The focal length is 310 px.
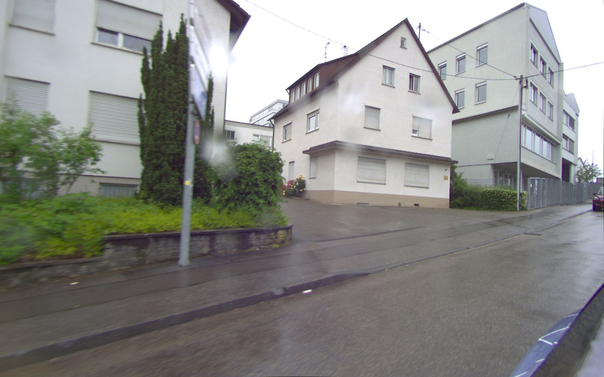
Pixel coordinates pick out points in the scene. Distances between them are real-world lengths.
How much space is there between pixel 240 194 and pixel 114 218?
264 cm

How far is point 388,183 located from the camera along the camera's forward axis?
19.4 metres

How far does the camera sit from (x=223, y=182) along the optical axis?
7662 millimetres

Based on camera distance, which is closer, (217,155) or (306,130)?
(217,155)

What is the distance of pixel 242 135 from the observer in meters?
34.4

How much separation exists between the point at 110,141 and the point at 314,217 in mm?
7320

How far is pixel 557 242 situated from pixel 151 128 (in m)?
11.4

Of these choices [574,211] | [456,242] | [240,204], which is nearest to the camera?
[240,204]

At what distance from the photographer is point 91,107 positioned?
924cm

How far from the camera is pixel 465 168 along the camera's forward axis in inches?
1079

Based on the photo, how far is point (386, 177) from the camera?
63.6ft

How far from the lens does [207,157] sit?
846cm

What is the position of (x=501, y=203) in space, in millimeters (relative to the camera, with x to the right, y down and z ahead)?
(13196, 1175, 20229)

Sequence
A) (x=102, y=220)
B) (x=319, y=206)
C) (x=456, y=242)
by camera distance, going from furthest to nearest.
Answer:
(x=319, y=206) → (x=456, y=242) → (x=102, y=220)

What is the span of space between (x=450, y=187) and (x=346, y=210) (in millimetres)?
11125

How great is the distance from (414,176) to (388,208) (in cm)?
544

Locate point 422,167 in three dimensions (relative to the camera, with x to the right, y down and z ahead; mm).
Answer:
(8267, -1093, 20735)

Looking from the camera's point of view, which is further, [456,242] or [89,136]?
[456,242]

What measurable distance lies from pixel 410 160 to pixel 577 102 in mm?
47314

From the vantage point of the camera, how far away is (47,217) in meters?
4.81

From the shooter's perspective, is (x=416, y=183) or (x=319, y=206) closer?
(x=319, y=206)

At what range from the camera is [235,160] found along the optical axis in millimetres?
7122

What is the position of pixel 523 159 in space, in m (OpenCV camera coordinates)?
(16.89, -1.85, 23.38)
